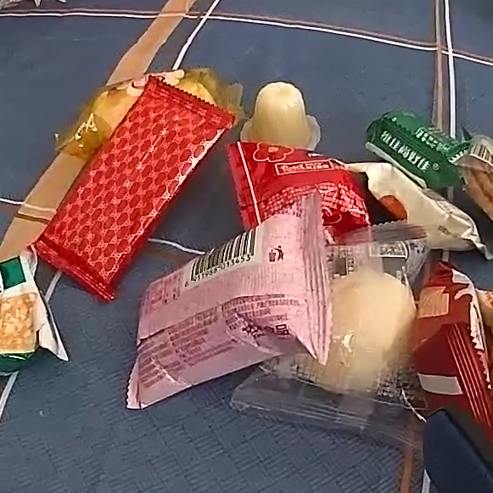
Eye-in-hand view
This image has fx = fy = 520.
**Question:** Select right or left: which side of the pale round bun at (x=365, y=330) is the long red bar at (x=140, y=186) on in the image?
(A) right (B) left
**Answer:** (B) left

**Question:** If the long red bar at (x=140, y=186) were picked up and set down at the pink packet at (x=229, y=309), which way would it have moved across the image: left or right?
(A) right (B) left
**Answer:** (A) right

**Question:** In the camera image, is the long red bar at (x=140, y=186) up or down from the pale round bun at (x=365, y=330)?
(A) up (B) down
**Answer:** (A) up

